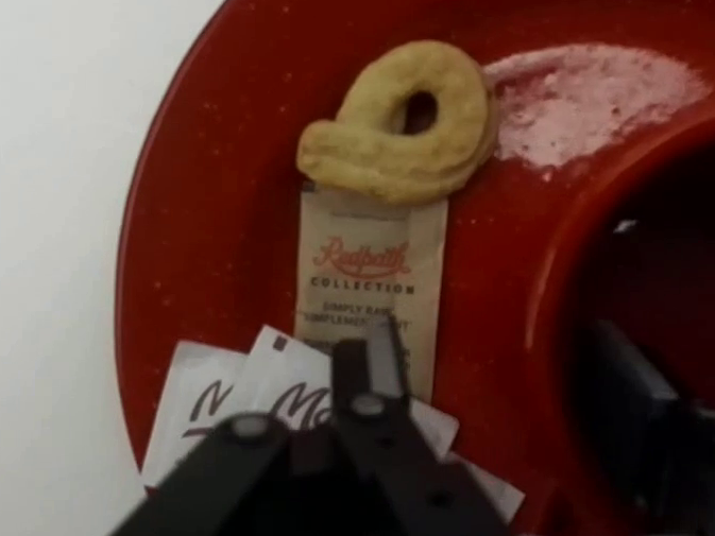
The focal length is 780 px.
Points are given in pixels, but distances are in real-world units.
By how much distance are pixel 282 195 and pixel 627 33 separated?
104 millimetres

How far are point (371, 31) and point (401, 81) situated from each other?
0.70 inches

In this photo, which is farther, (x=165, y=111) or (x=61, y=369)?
(x=61, y=369)

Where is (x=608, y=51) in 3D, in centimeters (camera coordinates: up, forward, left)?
(5.9, 21.4, -6.8)

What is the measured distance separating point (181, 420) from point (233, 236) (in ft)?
0.18

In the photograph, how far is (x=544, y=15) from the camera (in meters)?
0.21

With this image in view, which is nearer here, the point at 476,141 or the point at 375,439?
the point at 375,439

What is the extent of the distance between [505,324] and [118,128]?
0.13 metres

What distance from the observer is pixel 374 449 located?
0.378 feet

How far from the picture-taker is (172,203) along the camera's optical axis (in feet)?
0.71

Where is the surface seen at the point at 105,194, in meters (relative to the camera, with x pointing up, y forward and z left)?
(0.023, 0.246, 0.080)

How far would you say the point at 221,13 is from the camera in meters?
0.21

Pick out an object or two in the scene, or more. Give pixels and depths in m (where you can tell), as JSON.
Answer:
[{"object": "Redpath packet", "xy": [371, 253], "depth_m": 0.223}, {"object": "plate", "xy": [235, 179], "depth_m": 0.217}, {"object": "ring-shaped biscuit", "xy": [405, 122]}]

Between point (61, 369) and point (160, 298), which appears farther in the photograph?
point (61, 369)

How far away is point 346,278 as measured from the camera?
224mm

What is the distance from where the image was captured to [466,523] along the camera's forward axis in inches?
3.63

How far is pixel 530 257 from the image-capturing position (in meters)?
0.22

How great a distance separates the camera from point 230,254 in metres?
0.22
